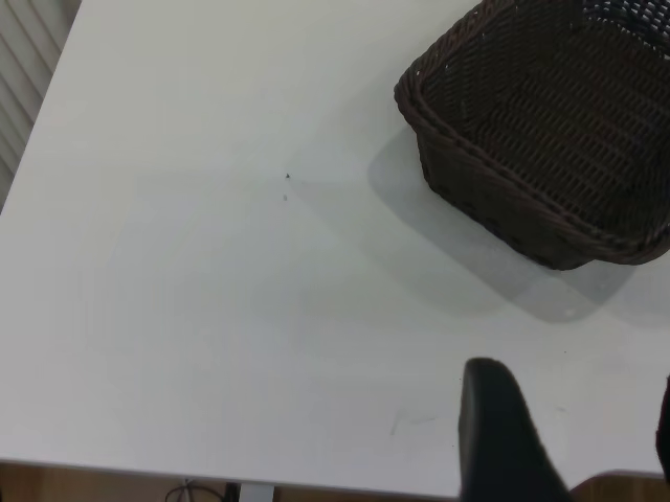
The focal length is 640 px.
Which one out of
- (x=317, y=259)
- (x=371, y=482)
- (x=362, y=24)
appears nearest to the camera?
(x=371, y=482)

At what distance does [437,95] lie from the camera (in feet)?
1.500

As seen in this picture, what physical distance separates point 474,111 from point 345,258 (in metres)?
0.162

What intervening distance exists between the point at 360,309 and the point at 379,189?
0.339ft

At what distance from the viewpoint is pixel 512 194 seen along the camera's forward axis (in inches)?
15.15

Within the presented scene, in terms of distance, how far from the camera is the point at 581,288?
46.2cm

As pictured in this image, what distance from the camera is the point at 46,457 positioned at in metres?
0.407

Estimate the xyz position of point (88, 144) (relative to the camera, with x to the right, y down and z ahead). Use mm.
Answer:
(-205, -92, 522)

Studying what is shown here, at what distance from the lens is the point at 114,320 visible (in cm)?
45.0

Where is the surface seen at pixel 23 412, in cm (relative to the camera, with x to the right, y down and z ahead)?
(-20.7, 10.0, 42.1)

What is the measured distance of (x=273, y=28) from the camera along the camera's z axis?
22.91 inches

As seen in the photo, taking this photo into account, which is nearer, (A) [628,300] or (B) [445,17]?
(A) [628,300]

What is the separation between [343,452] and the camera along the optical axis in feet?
1.336

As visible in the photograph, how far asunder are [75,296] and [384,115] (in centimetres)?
27.9

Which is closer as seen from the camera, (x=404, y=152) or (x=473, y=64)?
(x=473, y=64)

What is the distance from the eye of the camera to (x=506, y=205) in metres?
0.420

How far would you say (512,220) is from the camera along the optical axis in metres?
0.433

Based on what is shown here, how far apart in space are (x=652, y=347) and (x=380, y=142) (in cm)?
25.2

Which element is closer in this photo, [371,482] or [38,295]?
[371,482]

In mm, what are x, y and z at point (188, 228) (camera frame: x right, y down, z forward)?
(-116, -23, 486)

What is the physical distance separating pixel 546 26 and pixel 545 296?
0.771 feet

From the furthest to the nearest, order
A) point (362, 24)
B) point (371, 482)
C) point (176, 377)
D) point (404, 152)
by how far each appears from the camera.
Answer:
point (362, 24) → point (404, 152) → point (176, 377) → point (371, 482)

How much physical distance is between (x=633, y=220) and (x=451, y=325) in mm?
144
